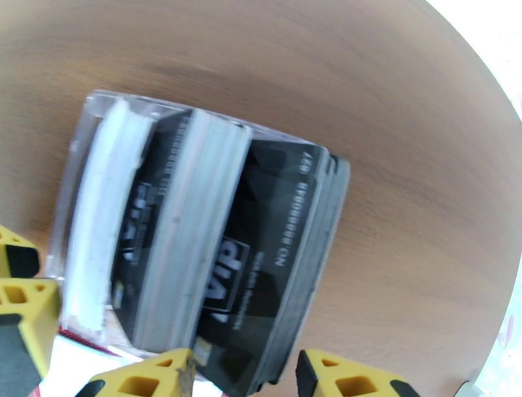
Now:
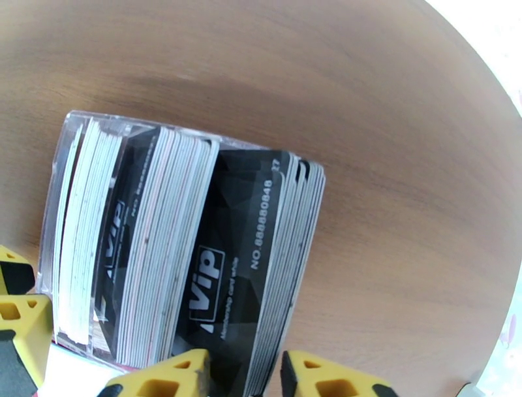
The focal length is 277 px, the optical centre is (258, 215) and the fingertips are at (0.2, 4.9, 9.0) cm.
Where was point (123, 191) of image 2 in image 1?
[146, 173]
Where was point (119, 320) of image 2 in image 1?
[139, 302]
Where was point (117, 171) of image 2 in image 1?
[142, 151]
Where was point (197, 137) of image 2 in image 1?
[230, 121]
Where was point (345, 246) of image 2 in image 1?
[356, 239]
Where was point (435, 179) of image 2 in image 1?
[439, 178]
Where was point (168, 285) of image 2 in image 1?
[193, 267]
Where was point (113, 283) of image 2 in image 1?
[133, 265]
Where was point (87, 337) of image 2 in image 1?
[100, 322]
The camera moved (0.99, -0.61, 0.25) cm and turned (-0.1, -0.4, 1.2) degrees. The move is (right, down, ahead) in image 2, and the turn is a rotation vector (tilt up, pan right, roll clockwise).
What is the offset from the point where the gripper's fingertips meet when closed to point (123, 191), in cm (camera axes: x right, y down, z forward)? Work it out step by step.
Same point in image 1: (146, 173)
Lens distortion: too large to triangulate
Estimated depth ≈ 8.5 cm
Right of the camera ≈ -4.6 cm
Down from the camera ≈ -0.8 cm
Offset = (right, down, depth) - fingertips = (-4.6, -0.8, 8.5) - (0.2, 4.9, 9.0) = (-4.8, -5.7, -0.5) cm
Between the fingers? no
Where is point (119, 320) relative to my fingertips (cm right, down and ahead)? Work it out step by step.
Same point in image 1: (139, 302)
Lens distortion: too large to triangulate
Estimated depth ≈ 8.0 cm
Right of the camera ≈ -4.8 cm
Down from the camera ≈ 3.6 cm
Offset = (right, down, depth) - fingertips = (-4.8, 3.6, 8.0) - (0.2, 4.9, 9.0) = (-5.0, -1.3, -1.0) cm
Between the fingers? maybe
